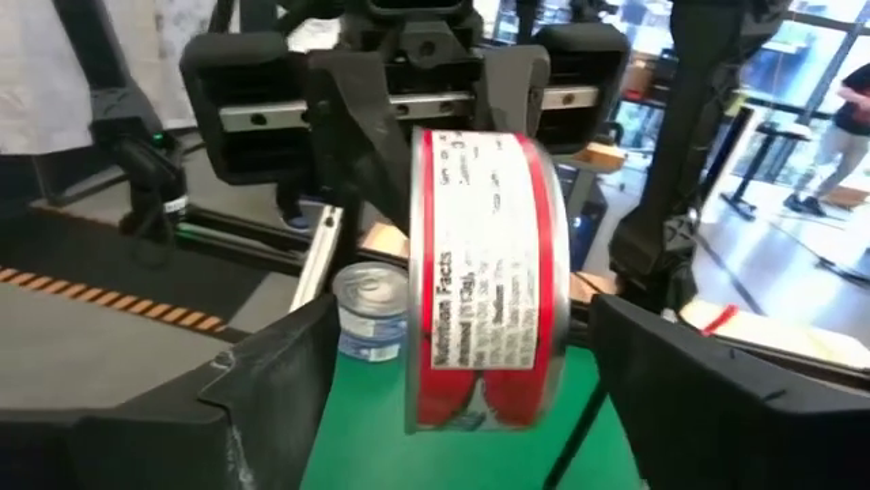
length estimate for the red-walled can ... 7.6 cm
the red-walled can physical width ... 3.6 cm
the red-walled can range from camera ... 9.9 cm
